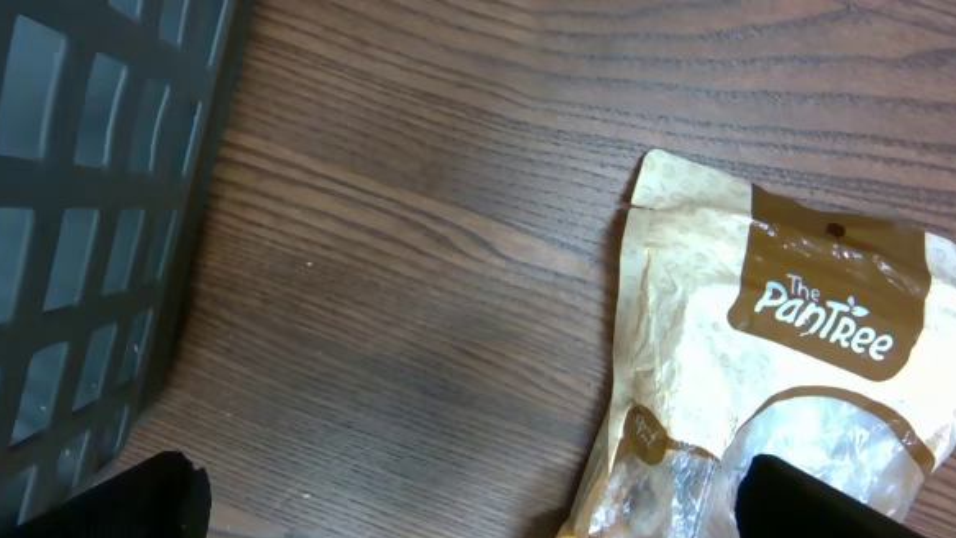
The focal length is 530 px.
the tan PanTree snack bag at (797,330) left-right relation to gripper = right
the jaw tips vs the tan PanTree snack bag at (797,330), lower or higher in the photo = lower
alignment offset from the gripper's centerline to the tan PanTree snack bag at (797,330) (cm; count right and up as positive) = [12.7, -2.4]
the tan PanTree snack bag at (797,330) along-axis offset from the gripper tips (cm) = 9.8
